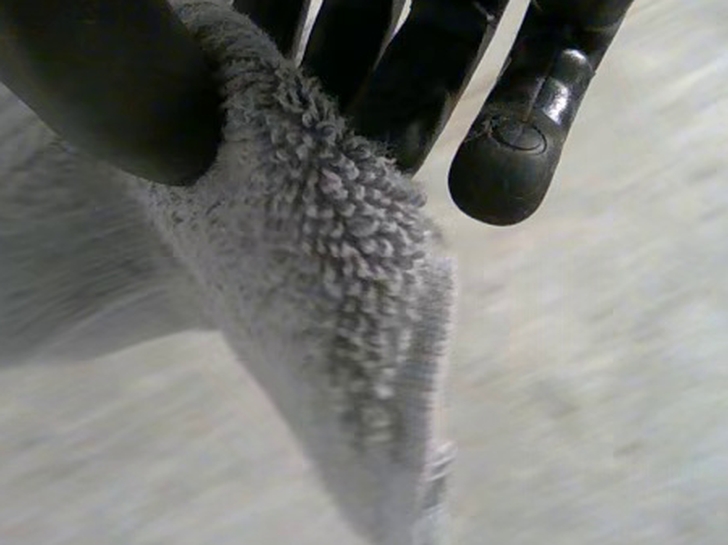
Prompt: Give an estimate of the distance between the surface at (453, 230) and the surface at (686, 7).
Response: 0.362 metres.

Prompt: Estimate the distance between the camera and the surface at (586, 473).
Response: 0.581 metres.

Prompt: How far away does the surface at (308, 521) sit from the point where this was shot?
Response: 0.538 metres.

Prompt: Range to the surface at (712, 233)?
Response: 0.644 metres.

